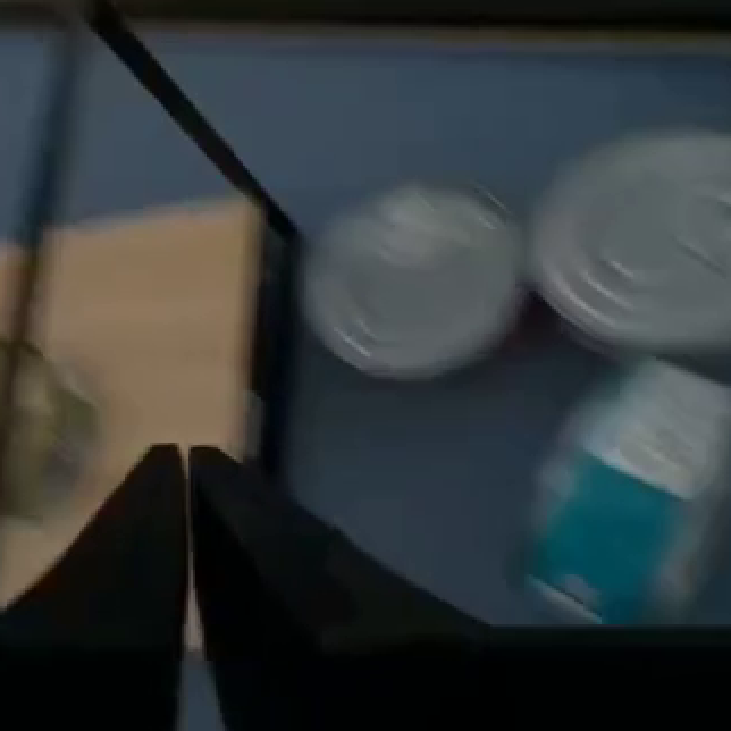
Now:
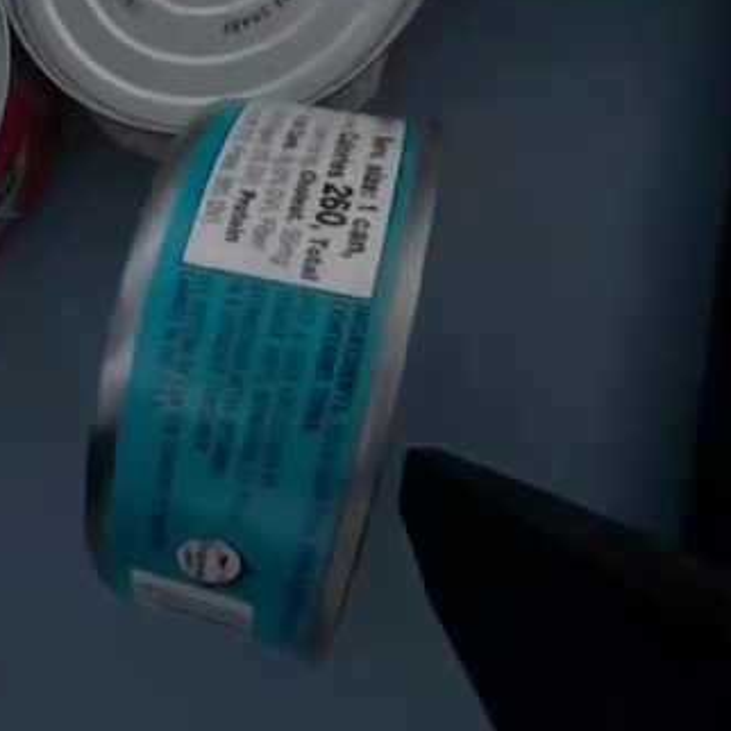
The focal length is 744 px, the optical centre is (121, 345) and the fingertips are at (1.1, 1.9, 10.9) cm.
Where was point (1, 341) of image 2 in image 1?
[462, 431]
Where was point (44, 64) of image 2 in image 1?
[540, 289]
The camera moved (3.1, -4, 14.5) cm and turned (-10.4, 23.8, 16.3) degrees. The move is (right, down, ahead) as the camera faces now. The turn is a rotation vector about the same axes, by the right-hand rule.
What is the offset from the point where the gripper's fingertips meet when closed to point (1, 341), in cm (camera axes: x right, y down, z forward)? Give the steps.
Same point in image 1: (462, 431)
Lens distortion: small
With the camera's turn undone = (462, 431) rotated by (10.4, -23.8, -16.3) degrees = (126, 245)
Shift in x = 126 − 1 = 125 px
Pixels from centre = 126 − 121 = 5 px
Depth = (focal length × move right − pixels from centre × move ahead) / shift = (744 × 3.1 − 5 × 14.5) / 125 = (2306.4 − 72.5) / 125 = 2233.9 / 125 = 17.9 cm
Right of the camera = (x − centre x) × depth / focal length = (1 − 121) × 17.9 / 744 = -2.9 cm
Down from the camera = (y − centre y) × depth / focal length = (341 − 345) × 17.9 / 744 = -0.1 cm
Offset = (right, down, depth) − fingertips = (-2.9, -0.1, 17.9) − (1.1, 1.9, 10.9) = (-4.0, -2.0, 7.0) cm
Is that point where the fingertips would close? no
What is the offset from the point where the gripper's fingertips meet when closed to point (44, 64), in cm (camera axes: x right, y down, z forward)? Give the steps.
Same point in image 1: (540, 289)
Lens distortion: small
With the camera's turn undone = (540, 289) rotated by (10.4, -23.8, -16.3) degrees = (158, 100)
Shift in x = 158 − 44 = 114 px
Pixels from centre = 158 − 121 = 37 px
Depth = (focal length × move right − pixels from centre × move ahead) / shift = (744 × 3.1 − 37 × 14.5) / 114 = (2306.4 − 536.5) / 114 = 1769.9 / 114 = 15.5 cm
Right of the camera = (x − centre x) × depth / focal length = (44 − 121) × 15.5 / 744 = -1.6 cm
Down from the camera = (y − centre y) × depth / focal length = (64 − 345) × 15.5 / 744 = -5.9 cm
Offset = (right, down, depth) − fingertips = (-1.6, -5.9, 15.5) − (1.1, 1.9, 10.9) = (-2.7, -7.8, 4.6) cm
Is that point where the fingertips would close? no
